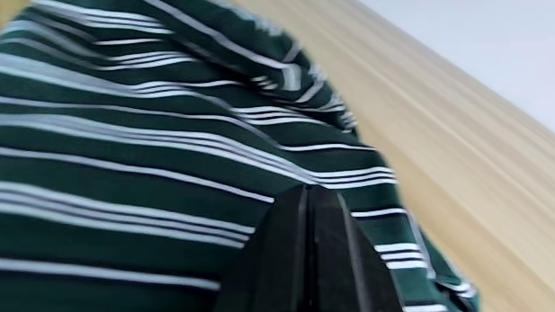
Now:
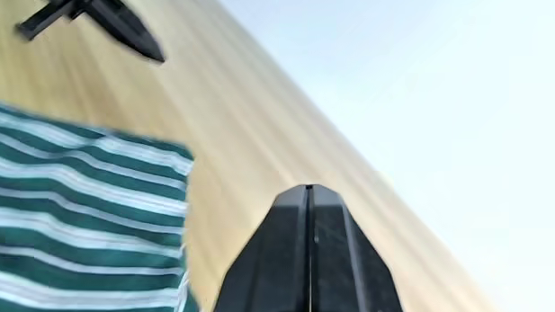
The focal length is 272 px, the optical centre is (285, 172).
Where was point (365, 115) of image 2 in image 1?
out of view
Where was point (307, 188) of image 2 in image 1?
on the gripper
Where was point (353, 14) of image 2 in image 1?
out of view
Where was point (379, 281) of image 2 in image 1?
on the gripper
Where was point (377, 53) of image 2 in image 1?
out of view
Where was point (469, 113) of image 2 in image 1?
out of view
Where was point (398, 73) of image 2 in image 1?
out of view
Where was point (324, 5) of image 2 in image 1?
out of view
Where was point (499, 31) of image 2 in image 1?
out of view
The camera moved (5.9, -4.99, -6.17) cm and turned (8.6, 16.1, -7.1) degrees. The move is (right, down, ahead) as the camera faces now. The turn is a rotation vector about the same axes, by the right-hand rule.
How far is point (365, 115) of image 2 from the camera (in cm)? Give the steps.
Same point in image 1: out of view, so can't triangulate
Depth ≈ 65.6 cm
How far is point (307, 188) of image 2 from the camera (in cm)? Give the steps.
Same point in image 1: it moves with the camera, so can't triangulate
Depth ≈ 9.1 cm
